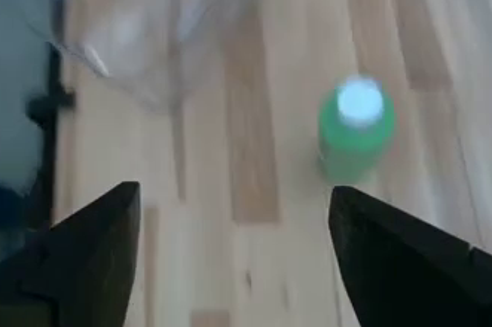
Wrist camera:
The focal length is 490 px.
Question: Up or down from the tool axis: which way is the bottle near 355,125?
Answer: down

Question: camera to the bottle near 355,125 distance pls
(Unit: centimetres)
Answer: 30.4 cm

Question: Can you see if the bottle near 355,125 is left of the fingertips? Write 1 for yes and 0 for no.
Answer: 0

